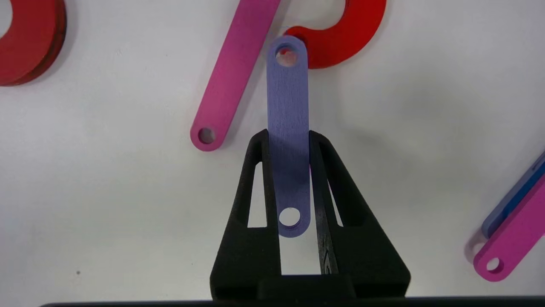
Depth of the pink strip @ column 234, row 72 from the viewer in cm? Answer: Its depth is about 13.9 cm.
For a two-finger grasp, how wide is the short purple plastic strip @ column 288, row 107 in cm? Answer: My estimate is 1.7 cm.
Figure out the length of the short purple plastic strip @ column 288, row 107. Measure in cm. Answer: Around 8.6 cm long.
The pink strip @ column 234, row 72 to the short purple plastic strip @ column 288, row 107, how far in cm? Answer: Somewhere around 4.0 cm.
